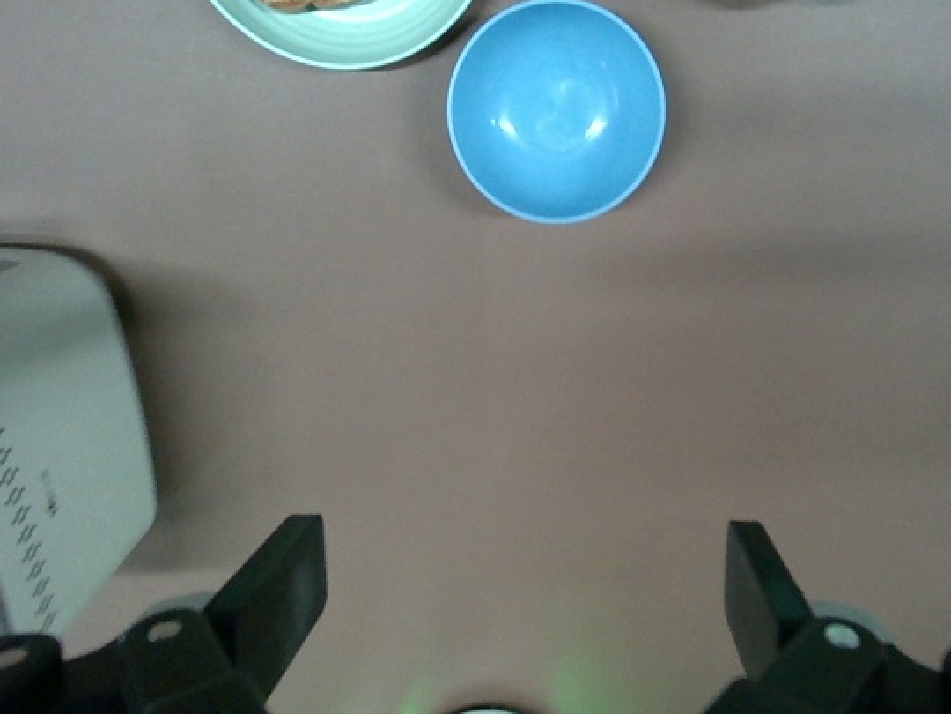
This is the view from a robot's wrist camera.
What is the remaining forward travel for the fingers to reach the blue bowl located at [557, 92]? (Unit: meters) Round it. Around 0.31 m to go.
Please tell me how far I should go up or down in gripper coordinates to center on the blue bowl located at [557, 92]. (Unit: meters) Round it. It's 0.17 m up in the gripper's frame.
